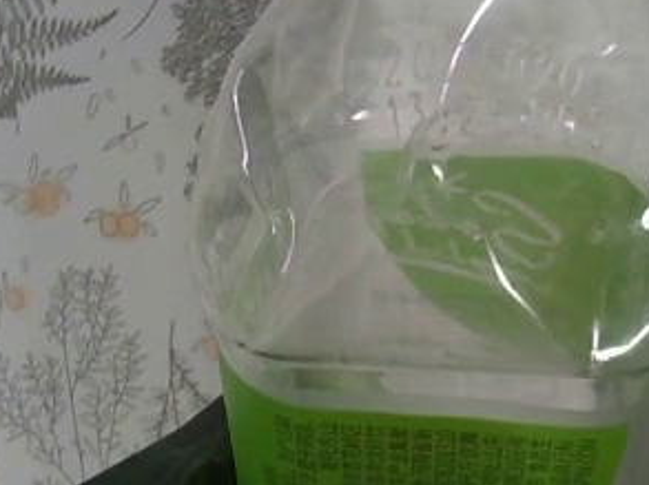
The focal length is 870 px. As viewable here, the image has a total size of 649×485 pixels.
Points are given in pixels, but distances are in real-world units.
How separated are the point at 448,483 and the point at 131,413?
0.285 meters

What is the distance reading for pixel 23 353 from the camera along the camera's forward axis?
1.194ft

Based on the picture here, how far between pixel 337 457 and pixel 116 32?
11.67 inches

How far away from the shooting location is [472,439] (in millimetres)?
78

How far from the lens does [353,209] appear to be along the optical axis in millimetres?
81

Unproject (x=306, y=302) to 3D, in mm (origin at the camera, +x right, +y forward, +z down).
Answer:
(-1, 80, 6)

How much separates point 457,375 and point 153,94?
28.7 centimetres

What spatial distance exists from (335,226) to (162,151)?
0.271m

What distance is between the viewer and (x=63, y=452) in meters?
0.359

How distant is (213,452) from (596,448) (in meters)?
0.045

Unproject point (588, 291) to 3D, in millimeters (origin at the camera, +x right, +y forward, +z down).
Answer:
(24, 76, 4)

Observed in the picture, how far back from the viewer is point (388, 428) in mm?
79

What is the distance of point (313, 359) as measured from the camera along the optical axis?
8.0 centimetres

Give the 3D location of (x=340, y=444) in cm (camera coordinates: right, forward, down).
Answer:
(0.2, 8.2, 1.9)

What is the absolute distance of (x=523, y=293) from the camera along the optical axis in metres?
0.076

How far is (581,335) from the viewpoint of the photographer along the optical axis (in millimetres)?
75

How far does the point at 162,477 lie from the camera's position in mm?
94
